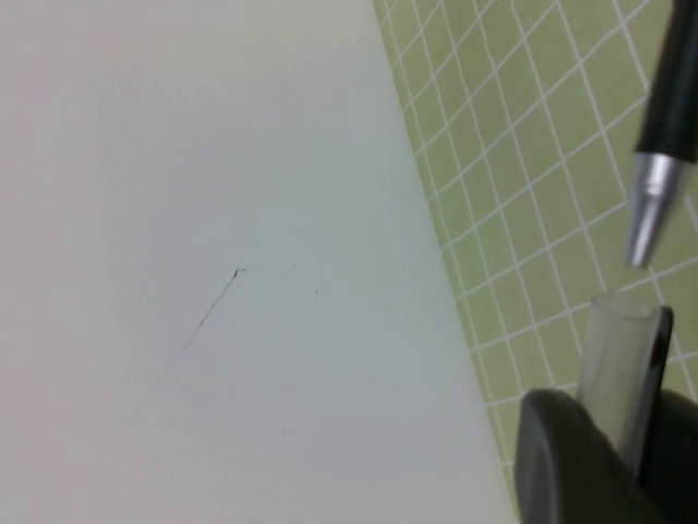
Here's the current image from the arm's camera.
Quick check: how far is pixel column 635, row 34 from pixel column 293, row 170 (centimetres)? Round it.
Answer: Best guess: 30 centimetres.
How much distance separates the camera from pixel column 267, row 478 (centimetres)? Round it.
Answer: I'd estimate 50 centimetres.
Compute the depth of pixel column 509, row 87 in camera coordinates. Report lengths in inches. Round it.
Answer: Roughly 18 inches.
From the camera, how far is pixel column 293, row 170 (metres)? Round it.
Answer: I'd say 0.58 metres.
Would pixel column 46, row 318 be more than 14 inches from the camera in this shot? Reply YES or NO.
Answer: YES
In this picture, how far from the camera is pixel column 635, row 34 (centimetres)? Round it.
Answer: Pixel column 635, row 34 sits about 37 centimetres away.
